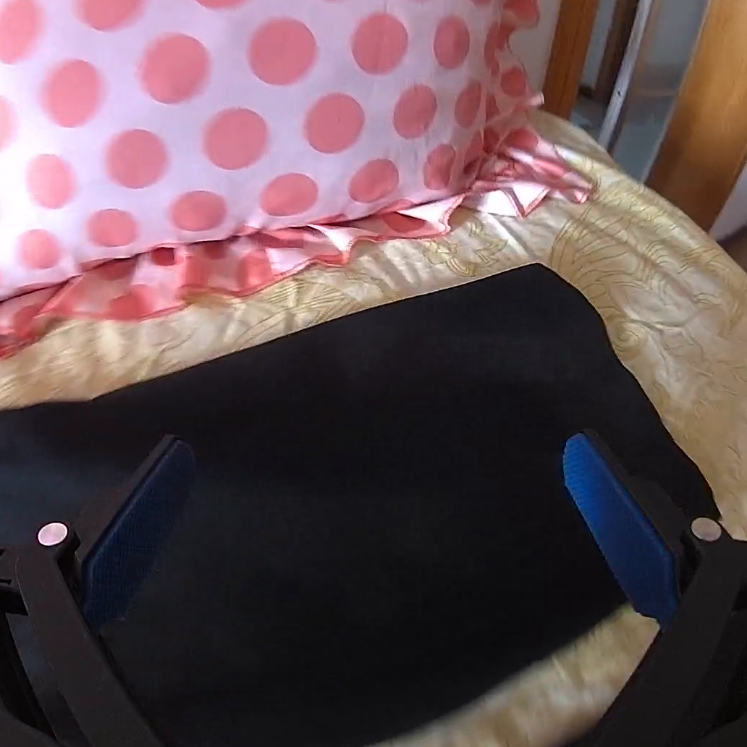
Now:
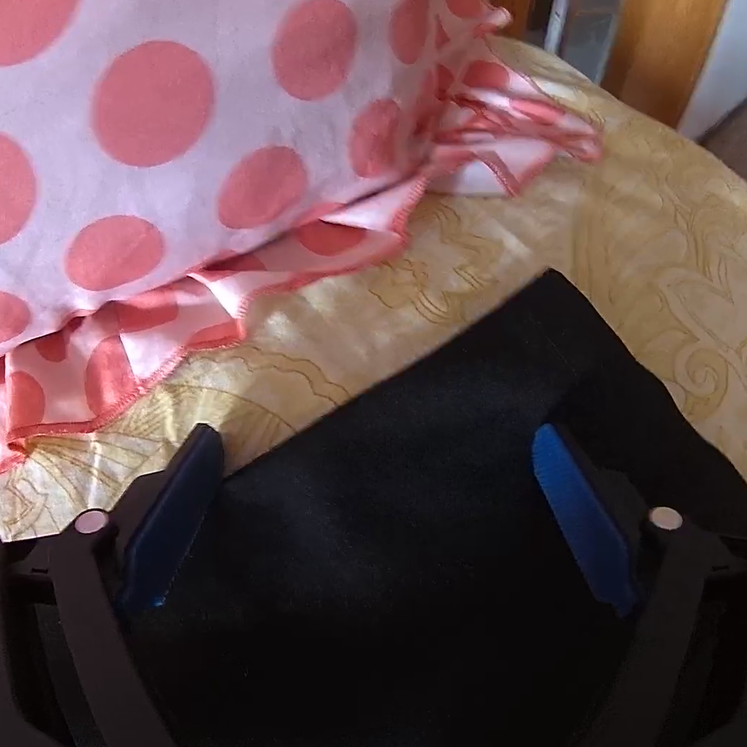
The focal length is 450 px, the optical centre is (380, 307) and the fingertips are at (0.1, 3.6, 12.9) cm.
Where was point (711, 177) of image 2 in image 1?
[676, 227]
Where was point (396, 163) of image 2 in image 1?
[449, 185]
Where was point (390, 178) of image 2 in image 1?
[444, 193]
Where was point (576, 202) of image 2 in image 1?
[562, 227]
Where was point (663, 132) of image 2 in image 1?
[644, 192]
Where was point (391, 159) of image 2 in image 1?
[447, 182]
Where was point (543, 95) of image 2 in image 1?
[558, 157]
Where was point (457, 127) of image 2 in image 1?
[493, 172]
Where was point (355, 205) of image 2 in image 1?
[420, 206]
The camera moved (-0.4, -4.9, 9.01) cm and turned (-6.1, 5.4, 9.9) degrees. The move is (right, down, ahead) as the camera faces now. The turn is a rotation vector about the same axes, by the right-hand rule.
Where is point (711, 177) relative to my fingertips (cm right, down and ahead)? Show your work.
Match in image 1: (676, 227)
Lens distortion: too large to triangulate
Estimated depth ~ 17.2 cm
Right of the camera ~ 16.5 cm
Down from the camera ~ -6.5 cm
Offset = (right, down, depth) - fingertips = (16.5, -6.5, 17.2) - (0.1, 3.6, 12.9) = (16.4, -10.1, 4.3) cm
Between the fingers? no
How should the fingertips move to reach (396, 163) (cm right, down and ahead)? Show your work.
Match in image 1: (449, 185)
Lens distortion: too large to triangulate
Estimated depth ~ 14.6 cm
Right of the camera = (x - centre x) * depth / focal length = (396 - 380) * 14.6 / 450 = 0.5 cm
Down from the camera = (y - centre y) * depth / focal length = (163 - 307) * 14.6 / 450 = -4.7 cm
Offset = (right, down, depth) - fingertips = (0.5, -4.7, 14.6) - (0.1, 3.6, 12.9) = (0.4, -8.3, 1.7) cm
Between the fingers? no
